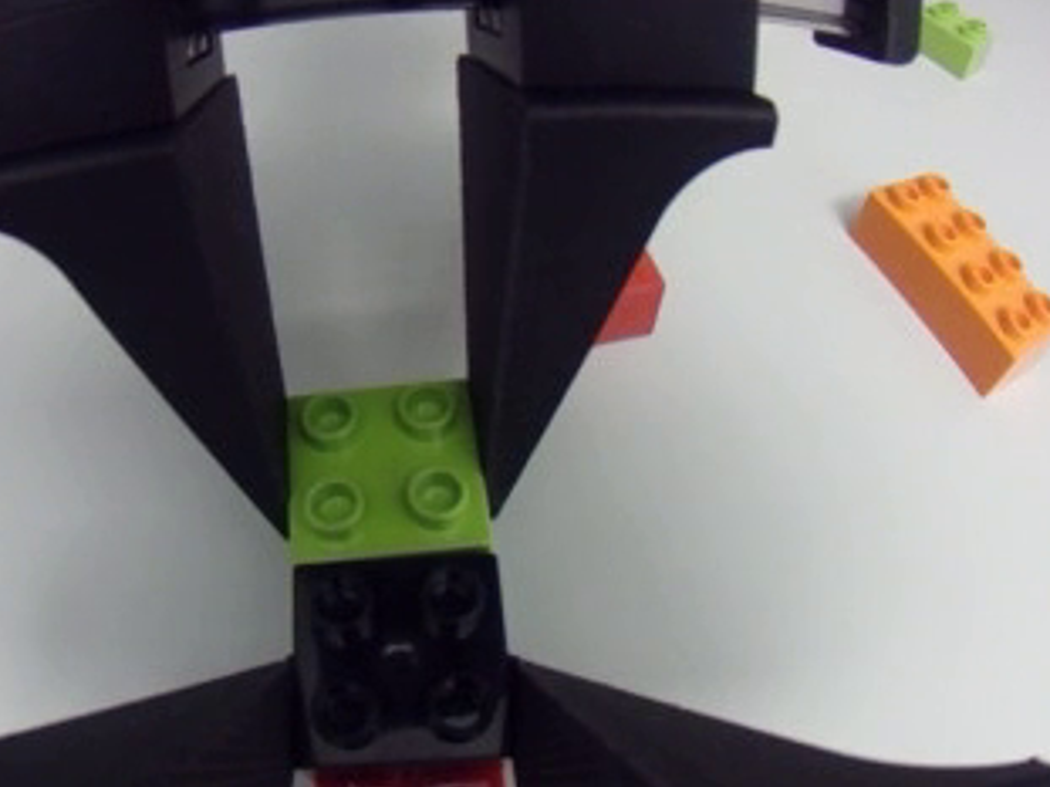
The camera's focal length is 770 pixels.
I'm curious how wide the small green brick at pixel x=389, y=498 is. I need it in cm. -> 3.0
How far away from the viewer does the long orange brick at pixel x=953, y=268 sit? I need it in cm. -> 16.4
